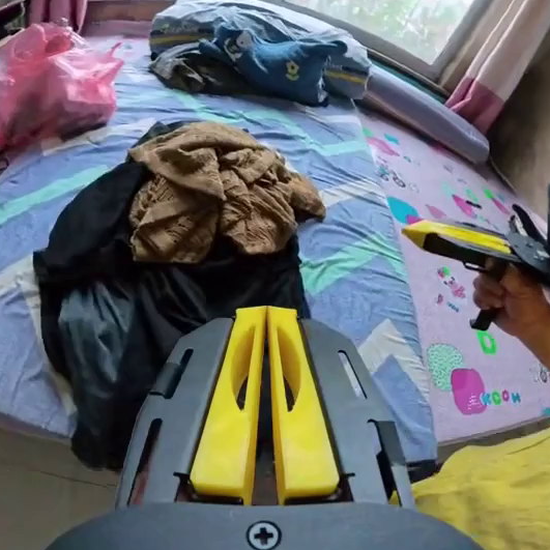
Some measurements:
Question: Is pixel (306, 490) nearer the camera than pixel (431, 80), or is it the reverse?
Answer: pixel (306, 490)

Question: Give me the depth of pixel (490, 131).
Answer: 1.77 metres

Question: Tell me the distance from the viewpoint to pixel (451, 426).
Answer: 0.52 metres

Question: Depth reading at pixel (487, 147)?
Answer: 1.55 metres

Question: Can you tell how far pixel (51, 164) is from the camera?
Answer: 0.57 metres

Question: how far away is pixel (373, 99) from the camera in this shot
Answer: 1.37 metres

